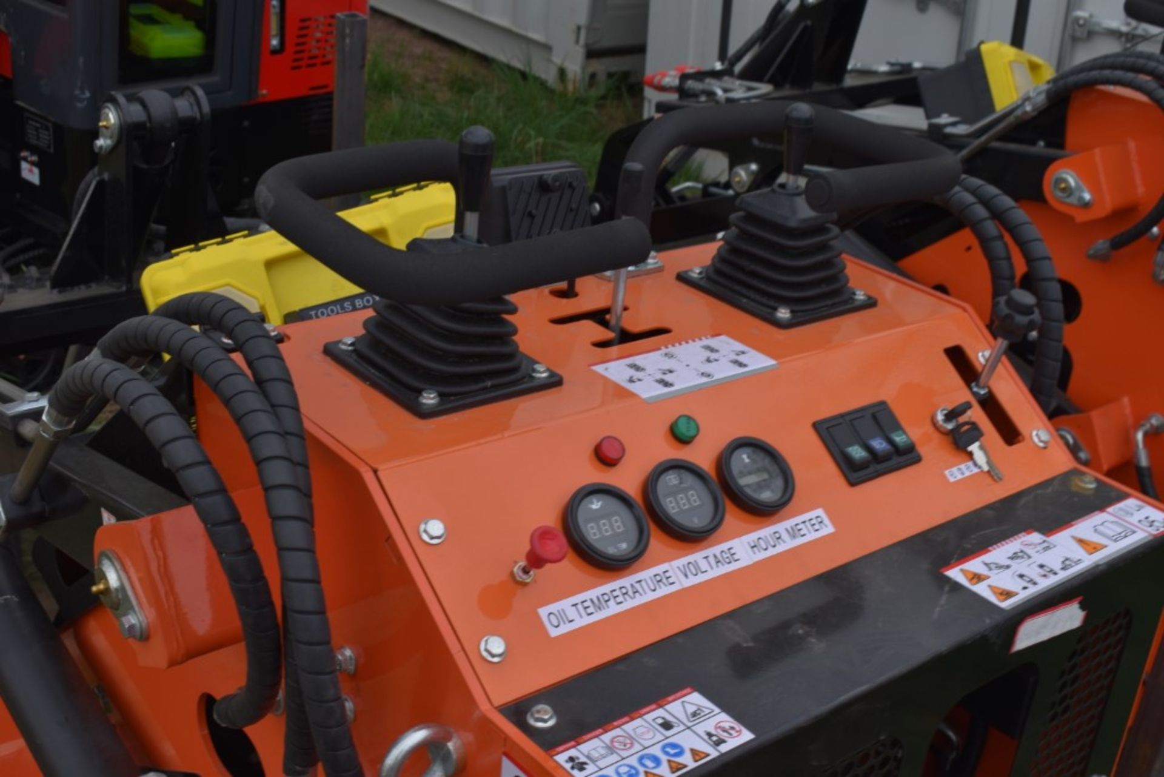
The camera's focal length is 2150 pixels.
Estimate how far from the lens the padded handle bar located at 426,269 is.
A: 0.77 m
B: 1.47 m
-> B
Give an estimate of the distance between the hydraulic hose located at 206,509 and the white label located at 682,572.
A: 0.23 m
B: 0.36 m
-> B
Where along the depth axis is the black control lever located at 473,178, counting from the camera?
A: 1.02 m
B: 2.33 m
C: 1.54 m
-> C
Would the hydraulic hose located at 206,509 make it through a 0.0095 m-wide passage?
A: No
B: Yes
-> A
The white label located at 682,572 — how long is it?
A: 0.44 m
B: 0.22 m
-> B
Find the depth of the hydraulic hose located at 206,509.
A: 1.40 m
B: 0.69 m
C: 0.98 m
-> A
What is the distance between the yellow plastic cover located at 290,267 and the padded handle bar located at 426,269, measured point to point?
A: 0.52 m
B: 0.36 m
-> A
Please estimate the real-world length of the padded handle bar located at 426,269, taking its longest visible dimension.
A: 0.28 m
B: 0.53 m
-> A
